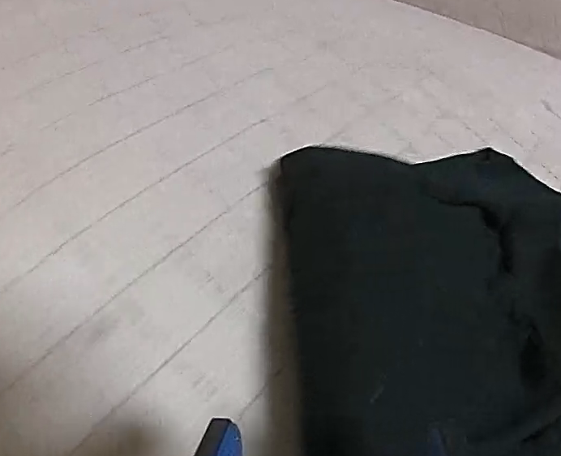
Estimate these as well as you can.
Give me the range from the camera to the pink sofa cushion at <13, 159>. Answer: ~0.231m.
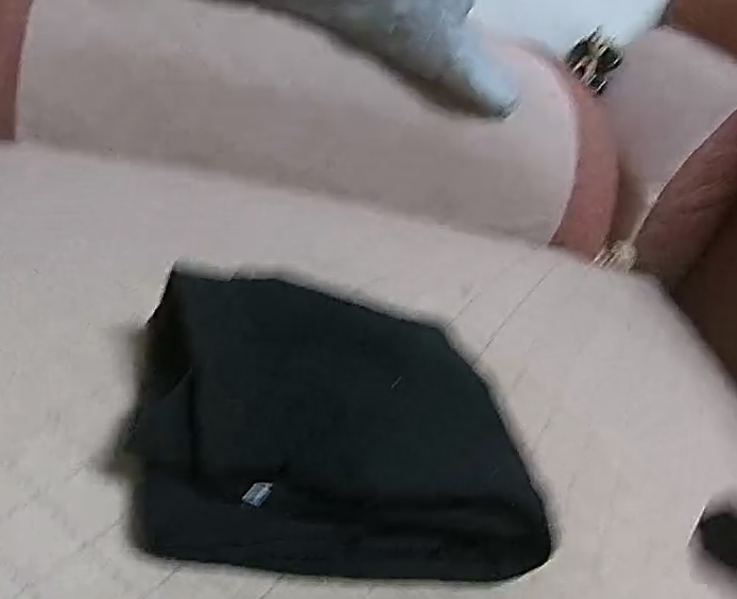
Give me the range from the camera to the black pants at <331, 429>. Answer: ~0.280m.
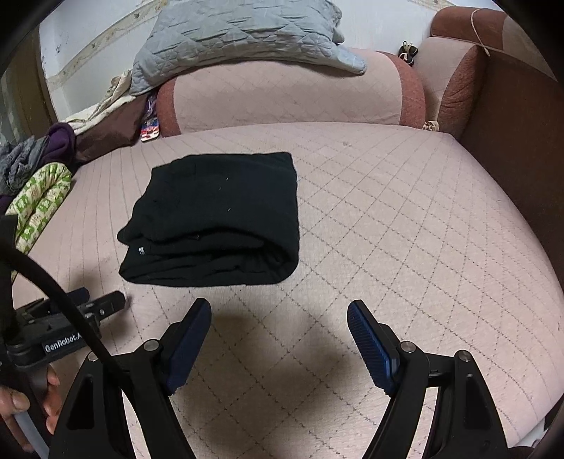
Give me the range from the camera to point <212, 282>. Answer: ~0.195m.
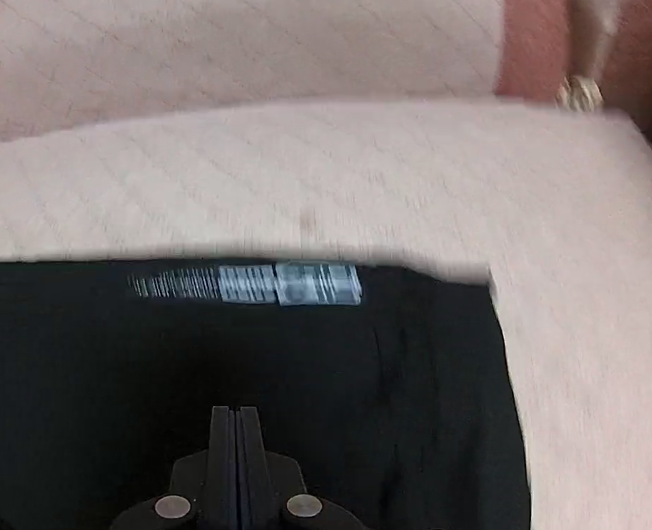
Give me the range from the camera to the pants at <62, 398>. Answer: ~0.174m.
